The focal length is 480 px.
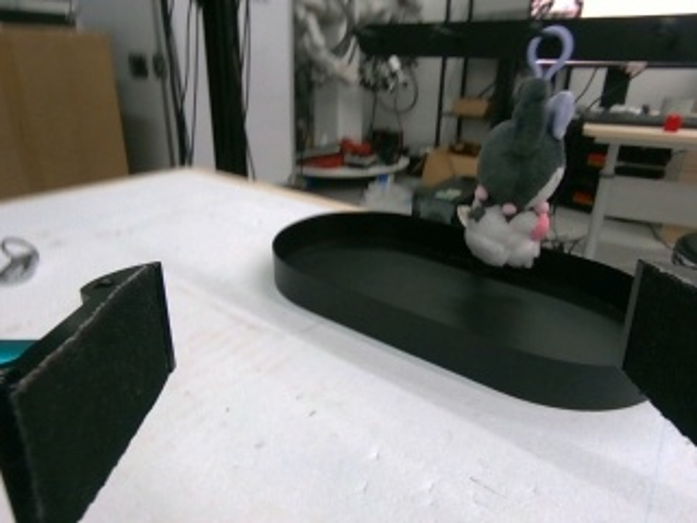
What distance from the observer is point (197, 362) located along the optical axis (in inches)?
11.15

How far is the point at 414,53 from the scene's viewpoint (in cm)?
36.3

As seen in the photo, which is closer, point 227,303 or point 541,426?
point 541,426

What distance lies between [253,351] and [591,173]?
8.696 feet

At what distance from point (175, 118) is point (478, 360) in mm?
2200

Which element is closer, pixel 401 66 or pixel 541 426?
pixel 541 426

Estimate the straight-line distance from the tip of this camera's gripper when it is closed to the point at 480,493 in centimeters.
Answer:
13.7

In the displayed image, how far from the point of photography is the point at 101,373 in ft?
0.22

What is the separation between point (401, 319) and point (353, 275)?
0.366ft

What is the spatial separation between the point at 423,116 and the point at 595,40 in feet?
10.75

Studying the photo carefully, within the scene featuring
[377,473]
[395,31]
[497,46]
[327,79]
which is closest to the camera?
[377,473]

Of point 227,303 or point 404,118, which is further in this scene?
point 404,118

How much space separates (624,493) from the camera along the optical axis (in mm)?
202

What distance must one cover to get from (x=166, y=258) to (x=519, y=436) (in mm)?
327

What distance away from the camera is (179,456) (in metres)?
0.22

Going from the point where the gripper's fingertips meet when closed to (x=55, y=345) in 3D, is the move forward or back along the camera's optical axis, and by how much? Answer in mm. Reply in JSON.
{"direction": "back", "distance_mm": 52}

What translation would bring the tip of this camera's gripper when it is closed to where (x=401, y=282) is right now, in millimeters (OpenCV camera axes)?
(35, 10, 272)

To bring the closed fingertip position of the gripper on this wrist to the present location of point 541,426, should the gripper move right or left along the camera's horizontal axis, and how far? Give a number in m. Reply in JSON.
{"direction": "right", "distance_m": 0.089}

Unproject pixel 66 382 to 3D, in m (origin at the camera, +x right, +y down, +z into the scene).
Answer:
(-0.036, 0.016, 0.060)

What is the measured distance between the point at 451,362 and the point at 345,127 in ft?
10.46

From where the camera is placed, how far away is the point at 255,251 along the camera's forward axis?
0.44 metres

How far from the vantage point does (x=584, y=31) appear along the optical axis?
28.9 centimetres

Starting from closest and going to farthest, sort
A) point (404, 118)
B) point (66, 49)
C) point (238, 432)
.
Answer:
point (238, 432) < point (66, 49) < point (404, 118)

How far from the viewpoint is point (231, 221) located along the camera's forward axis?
0.52m

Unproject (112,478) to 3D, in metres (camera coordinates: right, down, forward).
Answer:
(-0.103, 0.095, 0.205)

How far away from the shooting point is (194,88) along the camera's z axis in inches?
78.33

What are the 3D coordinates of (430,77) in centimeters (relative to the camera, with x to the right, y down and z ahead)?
(56.9, -128.3, 329.7)
